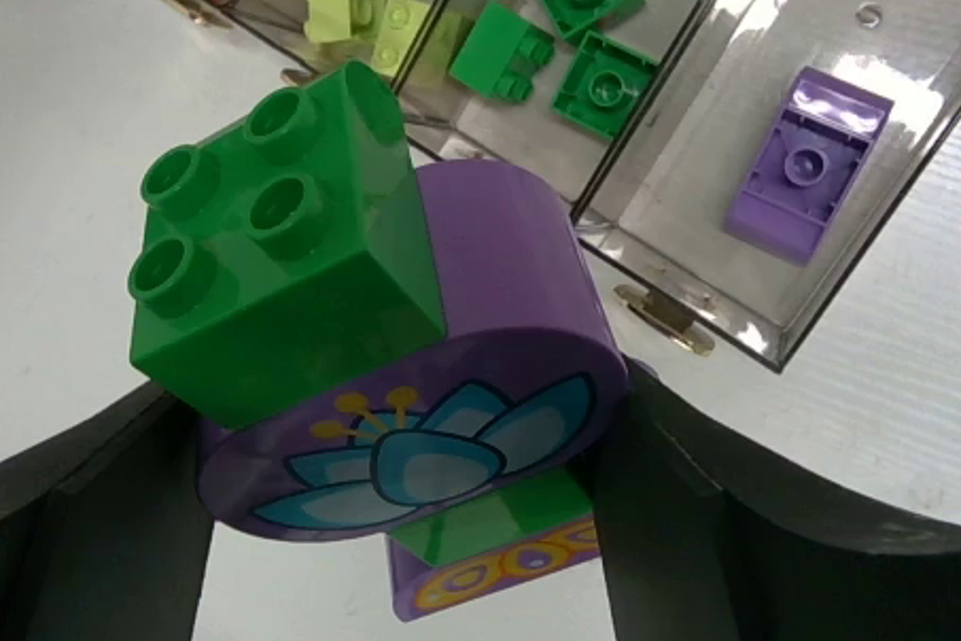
### A scan reads the image's pixels row by row starting from the bottom. Which does it reach first, the green brick at (x=285, y=276) or the purple brick at (x=830, y=122)?
(A) the green brick (B) the purple brick
(A)

### If the photo were rotated 90 degrees clockwise, which would be further right: the purple brick at (x=830, y=122) or the green brick at (x=285, y=276)?
(A) the purple brick (B) the green brick
(A)

### When swapping the green brick at (x=285, y=276) and the purple brick at (x=830, y=122), which object travels toward the right of the frame: the purple brick at (x=830, y=122) or the green brick at (x=285, y=276)?
(A) the green brick (B) the purple brick
(A)

### Sweeping across the picture rightward, which of the green brick at (x=285, y=276) or the purple brick at (x=830, y=122) gets touched first?
(A) the green brick (B) the purple brick
(A)

